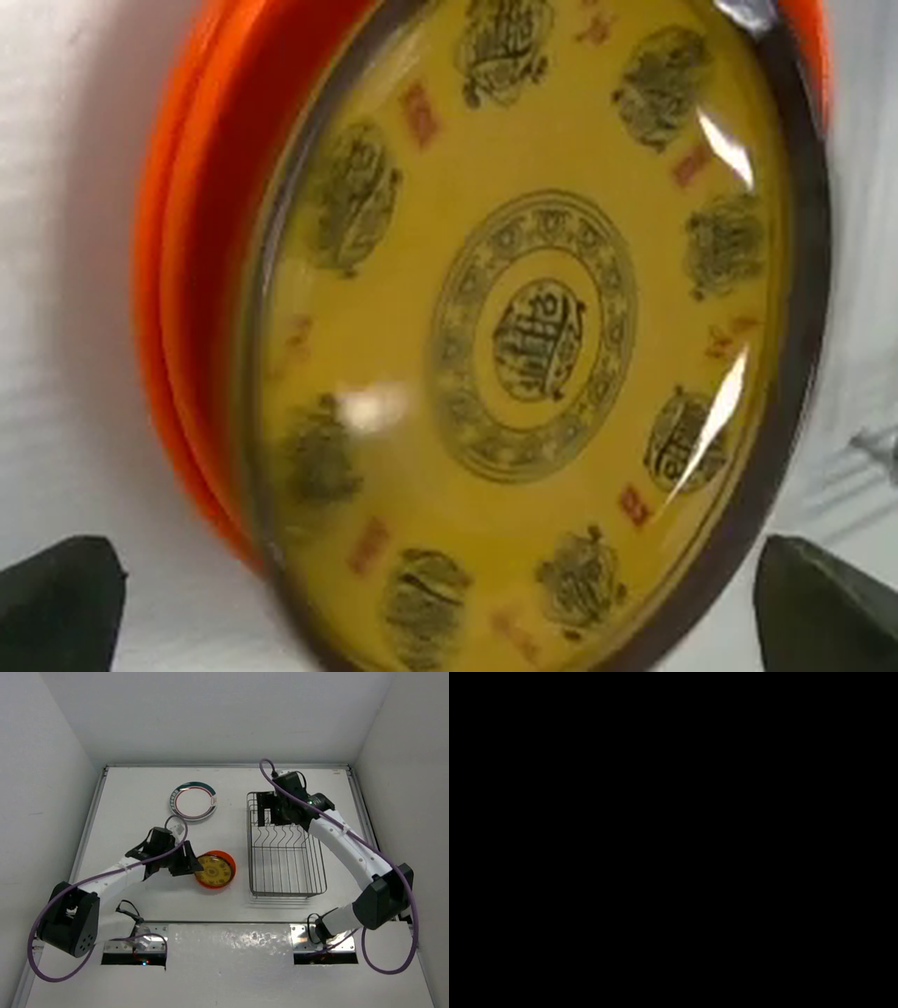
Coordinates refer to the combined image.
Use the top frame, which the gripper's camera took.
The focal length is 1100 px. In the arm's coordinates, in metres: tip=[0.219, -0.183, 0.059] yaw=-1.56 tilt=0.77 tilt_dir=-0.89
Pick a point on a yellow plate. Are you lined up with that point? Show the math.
Yellow plate: at (536, 315)
Going straight down, the gripper lands at: (301, 470)
Offset right in the image ≈ 0.051 m
Offset up in the image ≈ 0.013 m
Image right, in the arm's axes = (cos(yaw), sin(yaw)) = (cos(-1.56), sin(-1.56)) = (0.011, -1.000)
Image up, in the arm's axes = (-sin(yaw), cos(yaw)) = (1.000, 0.011)
Move = offset right × image right + offset up × image up = 0.051 × (0.011, -1.000) + 0.013 × (1.000, 0.011) = (0.014, -0.051) m
New position = tip + move = (0.219, -0.183) + (0.014, -0.051) = (0.233, -0.234) m
Length of the move = √(0.014² + (-0.051)²) = 0.053 m
Lined up (within 0.02 m)? 0.053 ≥ 0.02, so no
